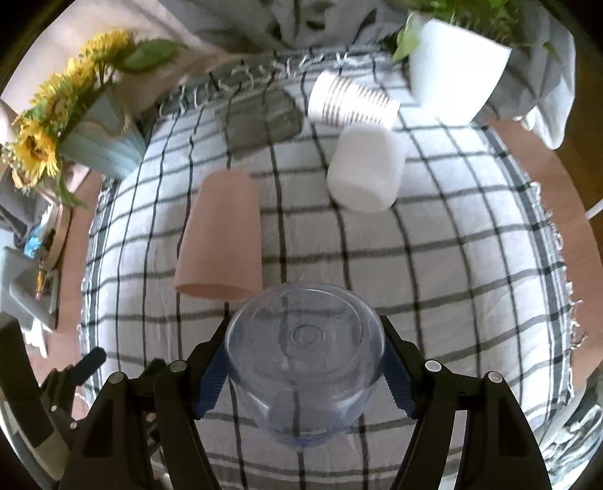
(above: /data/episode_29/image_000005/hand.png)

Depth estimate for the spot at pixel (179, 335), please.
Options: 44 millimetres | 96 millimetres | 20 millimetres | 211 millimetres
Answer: 211 millimetres
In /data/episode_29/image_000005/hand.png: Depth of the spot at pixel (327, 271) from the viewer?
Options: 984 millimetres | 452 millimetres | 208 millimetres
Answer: 208 millimetres
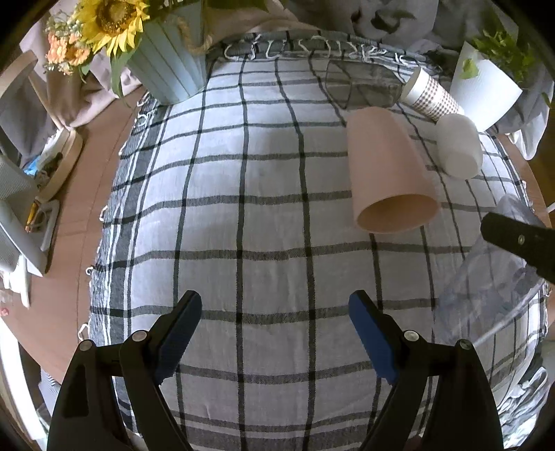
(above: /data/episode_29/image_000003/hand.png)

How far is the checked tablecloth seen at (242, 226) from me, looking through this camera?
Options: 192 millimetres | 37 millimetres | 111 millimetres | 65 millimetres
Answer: 192 millimetres
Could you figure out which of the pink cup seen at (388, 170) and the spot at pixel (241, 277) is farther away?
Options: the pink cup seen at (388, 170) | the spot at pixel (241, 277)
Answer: the spot at pixel (241, 277)
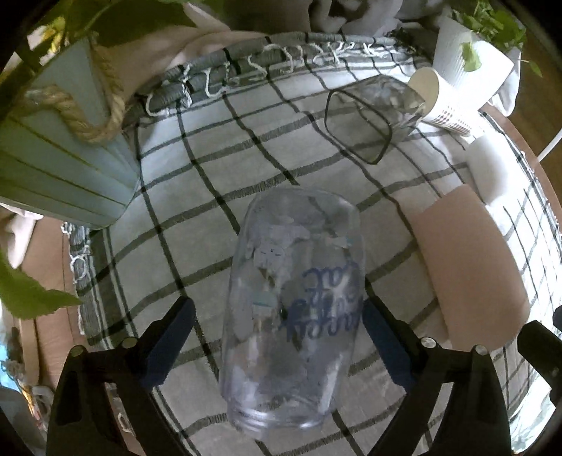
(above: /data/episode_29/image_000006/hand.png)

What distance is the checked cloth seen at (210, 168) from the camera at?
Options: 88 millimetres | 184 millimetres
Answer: 184 millimetres
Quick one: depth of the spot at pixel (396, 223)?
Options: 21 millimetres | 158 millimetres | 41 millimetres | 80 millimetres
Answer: 158 millimetres
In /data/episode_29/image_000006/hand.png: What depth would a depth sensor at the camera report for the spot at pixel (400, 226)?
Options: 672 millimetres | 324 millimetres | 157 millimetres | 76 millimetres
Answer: 157 millimetres
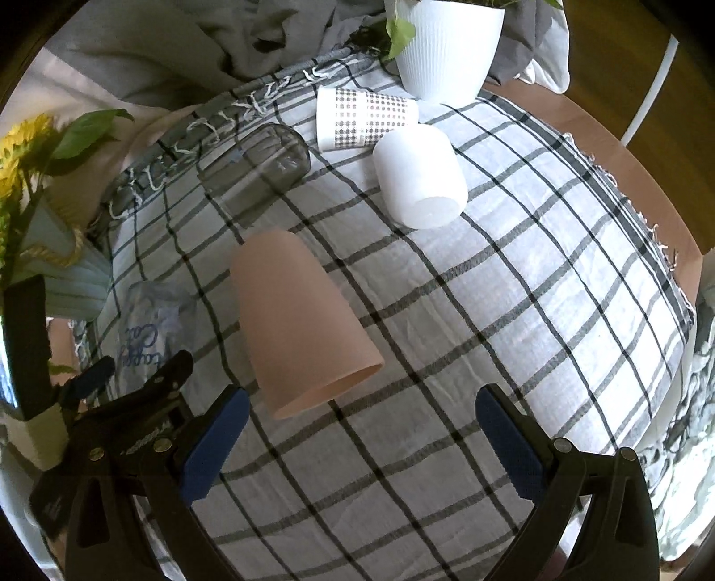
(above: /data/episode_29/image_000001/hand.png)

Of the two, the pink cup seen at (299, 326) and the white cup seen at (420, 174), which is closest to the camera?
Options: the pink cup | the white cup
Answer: the pink cup
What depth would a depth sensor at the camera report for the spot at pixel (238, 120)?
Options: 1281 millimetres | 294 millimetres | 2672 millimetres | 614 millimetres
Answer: 294 millimetres
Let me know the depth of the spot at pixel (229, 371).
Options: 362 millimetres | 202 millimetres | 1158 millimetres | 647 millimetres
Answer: 202 millimetres
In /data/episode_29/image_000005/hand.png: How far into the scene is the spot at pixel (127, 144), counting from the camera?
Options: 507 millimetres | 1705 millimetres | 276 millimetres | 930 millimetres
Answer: 276 millimetres
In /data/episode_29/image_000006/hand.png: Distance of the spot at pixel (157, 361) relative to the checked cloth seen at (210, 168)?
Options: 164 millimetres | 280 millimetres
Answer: 164 millimetres
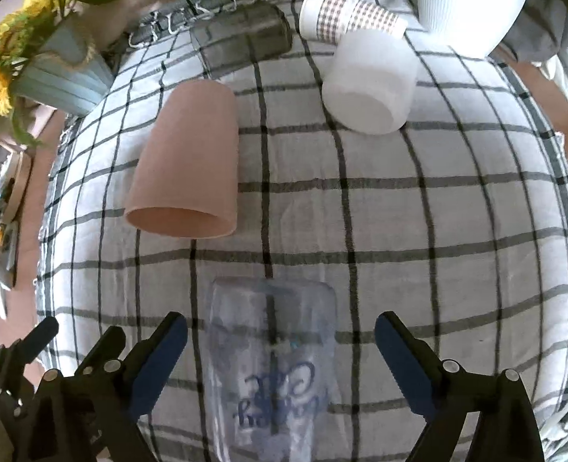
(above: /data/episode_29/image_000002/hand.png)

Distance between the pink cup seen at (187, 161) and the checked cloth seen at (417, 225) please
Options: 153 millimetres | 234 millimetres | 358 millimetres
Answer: 153 millimetres
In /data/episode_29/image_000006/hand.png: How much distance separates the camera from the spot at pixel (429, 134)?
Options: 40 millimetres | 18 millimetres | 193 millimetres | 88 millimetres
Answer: 193 millimetres
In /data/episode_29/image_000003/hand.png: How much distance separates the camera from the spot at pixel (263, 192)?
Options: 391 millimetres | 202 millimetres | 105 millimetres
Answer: 202 millimetres
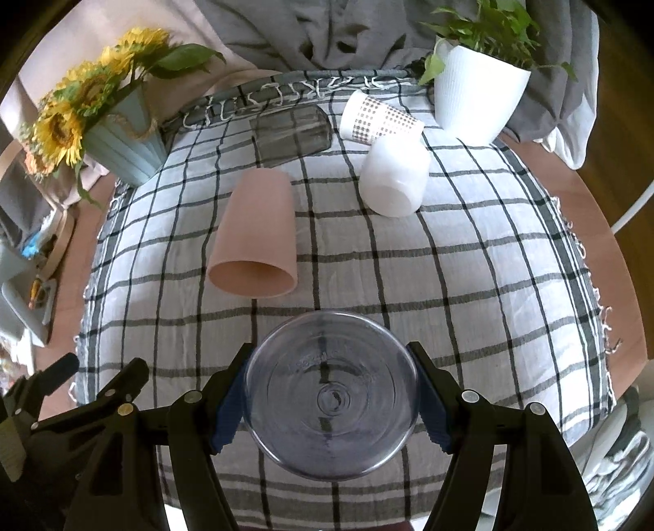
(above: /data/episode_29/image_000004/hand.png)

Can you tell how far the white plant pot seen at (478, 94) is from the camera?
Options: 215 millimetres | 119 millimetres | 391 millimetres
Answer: 215 millimetres
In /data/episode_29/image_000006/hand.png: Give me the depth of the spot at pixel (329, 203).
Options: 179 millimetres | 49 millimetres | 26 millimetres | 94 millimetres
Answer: 94 millimetres
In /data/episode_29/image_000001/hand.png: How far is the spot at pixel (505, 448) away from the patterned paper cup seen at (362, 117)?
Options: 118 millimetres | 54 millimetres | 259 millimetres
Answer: 259 millimetres
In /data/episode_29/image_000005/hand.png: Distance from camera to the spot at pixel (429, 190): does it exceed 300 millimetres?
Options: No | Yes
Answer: No
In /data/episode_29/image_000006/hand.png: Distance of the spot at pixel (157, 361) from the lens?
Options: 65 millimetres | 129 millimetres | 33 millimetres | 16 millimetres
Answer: 65 millimetres
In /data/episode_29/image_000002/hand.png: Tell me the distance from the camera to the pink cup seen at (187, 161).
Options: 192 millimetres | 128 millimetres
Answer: 128 millimetres
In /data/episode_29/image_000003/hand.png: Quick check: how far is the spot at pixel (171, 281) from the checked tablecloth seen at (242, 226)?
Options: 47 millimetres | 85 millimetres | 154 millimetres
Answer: 85 millimetres
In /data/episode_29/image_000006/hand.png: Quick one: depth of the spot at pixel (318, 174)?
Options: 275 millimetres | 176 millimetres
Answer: 176 millimetres
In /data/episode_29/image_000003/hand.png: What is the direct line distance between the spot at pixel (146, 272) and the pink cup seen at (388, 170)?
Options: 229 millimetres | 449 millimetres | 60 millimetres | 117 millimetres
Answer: 229 millimetres
